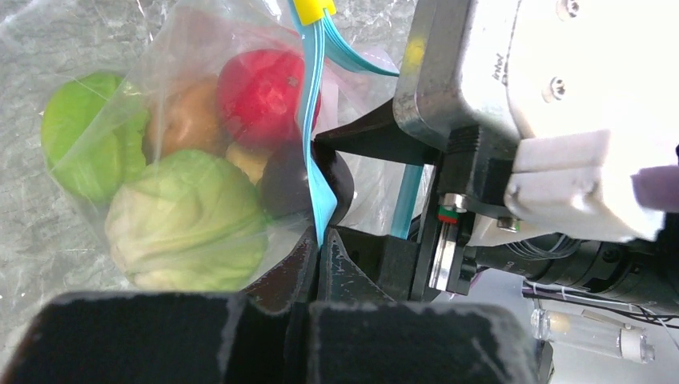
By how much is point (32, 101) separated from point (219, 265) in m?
0.175

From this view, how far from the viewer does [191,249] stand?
19.8cm

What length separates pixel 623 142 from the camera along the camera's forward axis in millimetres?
84

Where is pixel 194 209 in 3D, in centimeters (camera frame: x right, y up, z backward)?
(-8.2, -0.9, -19.7)

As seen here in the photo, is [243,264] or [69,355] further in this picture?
[243,264]

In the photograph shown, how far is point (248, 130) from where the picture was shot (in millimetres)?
215

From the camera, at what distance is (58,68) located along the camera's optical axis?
0.241 meters

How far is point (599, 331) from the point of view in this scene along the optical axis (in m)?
0.700

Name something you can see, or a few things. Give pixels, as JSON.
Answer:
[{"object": "small clear vial", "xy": [588, 331]}]

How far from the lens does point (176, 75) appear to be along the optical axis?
27.9 cm

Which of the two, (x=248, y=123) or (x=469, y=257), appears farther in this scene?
(x=248, y=123)

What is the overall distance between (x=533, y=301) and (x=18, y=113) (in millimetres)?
923

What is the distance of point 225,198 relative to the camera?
202 millimetres

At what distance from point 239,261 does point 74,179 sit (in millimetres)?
129

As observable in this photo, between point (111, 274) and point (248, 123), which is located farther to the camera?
point (111, 274)

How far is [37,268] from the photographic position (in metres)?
0.228

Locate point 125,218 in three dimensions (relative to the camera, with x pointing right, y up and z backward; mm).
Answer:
(-123, -14, -198)

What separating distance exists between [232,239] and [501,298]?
25.43 inches
